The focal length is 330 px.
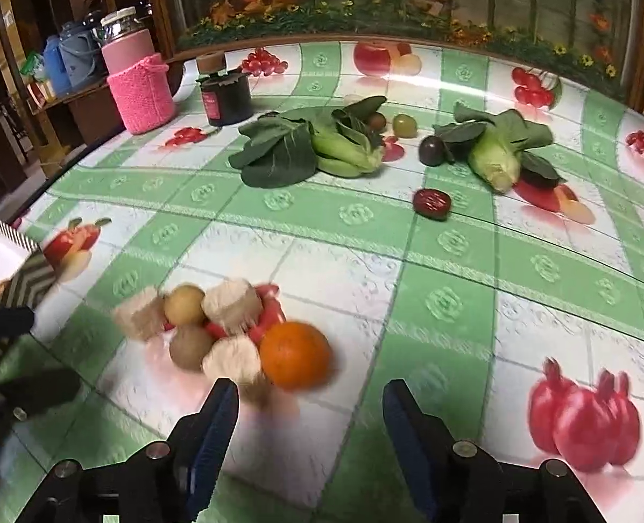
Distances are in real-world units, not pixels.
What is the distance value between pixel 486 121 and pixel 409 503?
297mm

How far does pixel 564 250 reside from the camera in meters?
0.197

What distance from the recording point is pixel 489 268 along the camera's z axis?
0.186m

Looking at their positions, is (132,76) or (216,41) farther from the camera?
(216,41)

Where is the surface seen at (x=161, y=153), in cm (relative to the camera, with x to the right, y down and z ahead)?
(-17.8, -12.7, 32.9)

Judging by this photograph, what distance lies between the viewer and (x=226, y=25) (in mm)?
1006

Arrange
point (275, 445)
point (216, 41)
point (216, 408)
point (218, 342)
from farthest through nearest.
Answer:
point (216, 41)
point (218, 342)
point (275, 445)
point (216, 408)

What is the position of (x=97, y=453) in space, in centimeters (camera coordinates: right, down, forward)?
(-11.3, 9.3, 11.6)

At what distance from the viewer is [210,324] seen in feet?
0.536

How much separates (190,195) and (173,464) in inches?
9.14

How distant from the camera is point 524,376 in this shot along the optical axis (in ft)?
0.450

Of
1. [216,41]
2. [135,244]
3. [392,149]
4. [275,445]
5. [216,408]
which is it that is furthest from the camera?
[216,41]

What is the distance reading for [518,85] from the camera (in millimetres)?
320

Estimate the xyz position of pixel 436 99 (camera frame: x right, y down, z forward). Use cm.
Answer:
(14.3, -20.7, 36.4)

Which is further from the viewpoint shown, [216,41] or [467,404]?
[216,41]

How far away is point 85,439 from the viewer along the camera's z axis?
4.75 inches

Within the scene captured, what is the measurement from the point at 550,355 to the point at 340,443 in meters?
0.122

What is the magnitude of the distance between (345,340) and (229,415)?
7.3 cm

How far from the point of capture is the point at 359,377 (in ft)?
0.473

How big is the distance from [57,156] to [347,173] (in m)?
2.253

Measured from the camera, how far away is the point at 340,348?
15.5 cm

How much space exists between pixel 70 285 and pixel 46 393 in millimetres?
131

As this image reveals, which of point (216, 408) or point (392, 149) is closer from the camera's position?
point (216, 408)
